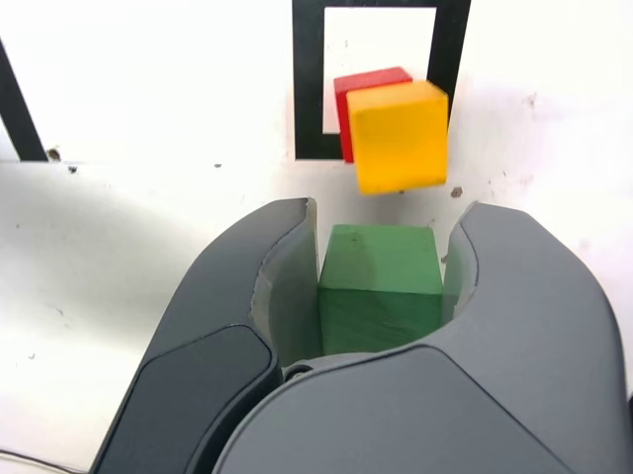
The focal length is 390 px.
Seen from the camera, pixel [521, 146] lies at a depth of 24.8 centimeters.
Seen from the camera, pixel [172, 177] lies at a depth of 26.6 centimeters.
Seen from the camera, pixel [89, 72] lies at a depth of 23.1 centimeters.
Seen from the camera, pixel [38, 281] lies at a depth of 31.8 centimeters.
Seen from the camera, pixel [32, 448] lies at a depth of 44.9 centimeters.
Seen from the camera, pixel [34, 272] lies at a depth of 31.3 centimeters.
